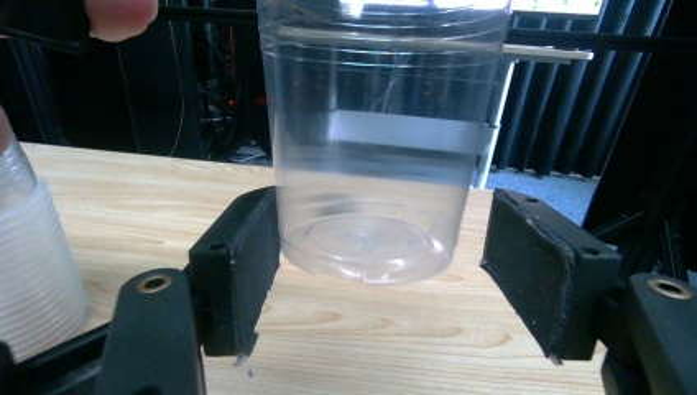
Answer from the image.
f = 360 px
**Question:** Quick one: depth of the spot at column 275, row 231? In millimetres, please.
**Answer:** 94

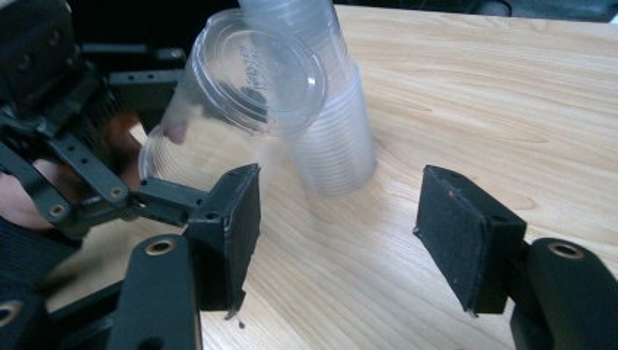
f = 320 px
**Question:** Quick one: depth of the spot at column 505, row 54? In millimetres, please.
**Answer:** 335

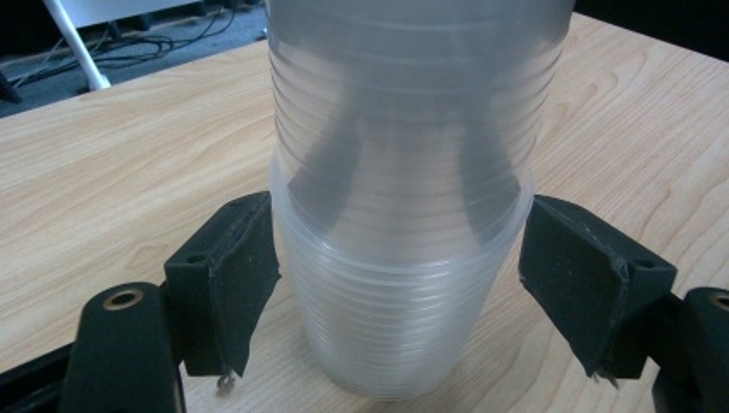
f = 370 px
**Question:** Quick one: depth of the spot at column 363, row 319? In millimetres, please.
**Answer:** 102

